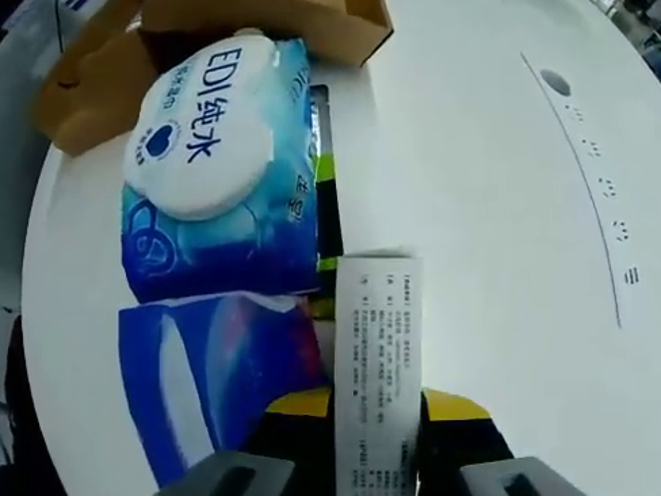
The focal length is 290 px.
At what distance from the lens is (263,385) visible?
0.09m

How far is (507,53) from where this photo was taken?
8.05 inches

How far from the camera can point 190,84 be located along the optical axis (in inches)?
4.39

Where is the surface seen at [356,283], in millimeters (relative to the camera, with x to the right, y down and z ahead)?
(9, 12, 95)

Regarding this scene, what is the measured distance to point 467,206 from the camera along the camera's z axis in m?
0.16

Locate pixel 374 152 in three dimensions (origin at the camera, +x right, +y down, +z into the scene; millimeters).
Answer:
(27, -61, 173)

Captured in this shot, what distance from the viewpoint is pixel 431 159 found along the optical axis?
0.17 metres

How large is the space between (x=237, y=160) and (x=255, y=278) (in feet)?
0.15

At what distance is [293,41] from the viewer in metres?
0.14

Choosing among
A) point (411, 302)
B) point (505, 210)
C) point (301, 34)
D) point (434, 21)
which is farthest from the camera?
point (434, 21)

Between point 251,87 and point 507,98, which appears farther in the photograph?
point 507,98

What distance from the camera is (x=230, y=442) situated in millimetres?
81

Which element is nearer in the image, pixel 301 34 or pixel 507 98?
pixel 301 34

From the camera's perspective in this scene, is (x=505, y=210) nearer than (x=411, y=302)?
No

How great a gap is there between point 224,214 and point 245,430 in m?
0.08

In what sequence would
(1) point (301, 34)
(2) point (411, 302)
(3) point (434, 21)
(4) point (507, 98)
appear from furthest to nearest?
(3) point (434, 21)
(4) point (507, 98)
(1) point (301, 34)
(2) point (411, 302)

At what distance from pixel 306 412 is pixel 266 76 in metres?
0.14

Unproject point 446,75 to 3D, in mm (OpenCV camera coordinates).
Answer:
(90, -146, 192)

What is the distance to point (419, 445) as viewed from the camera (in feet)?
0.24

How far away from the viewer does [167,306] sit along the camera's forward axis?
97 millimetres

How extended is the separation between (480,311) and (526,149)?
0.13 m

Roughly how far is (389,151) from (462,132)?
0.06m

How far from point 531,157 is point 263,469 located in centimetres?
24.0
